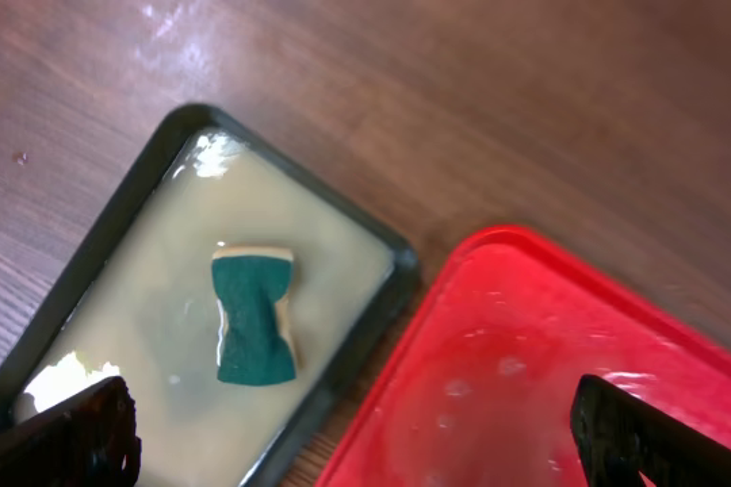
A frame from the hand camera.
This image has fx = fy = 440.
Along the tool's pointing axis, how far past the tip is the sponge at pixel (x=252, y=269)?
(A) 179 mm (B) 26 mm (C) 50 mm (D) 95 mm
=> (A) 179 mm
In this wrist-cam shot, is the sponge at pixel (x=252, y=269) on the left or the right side of the fingers?
(A) left (B) right
=> (A) left
